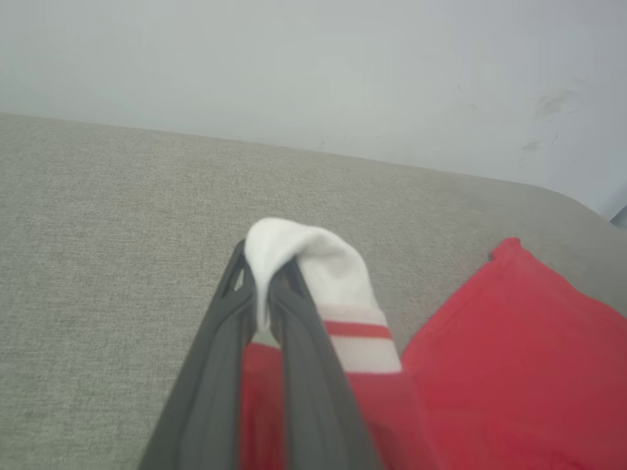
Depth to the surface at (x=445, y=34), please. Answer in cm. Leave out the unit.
54.1
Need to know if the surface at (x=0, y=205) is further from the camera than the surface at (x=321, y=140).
nope
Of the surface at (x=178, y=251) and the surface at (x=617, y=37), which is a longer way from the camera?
surface at (x=617, y=37)
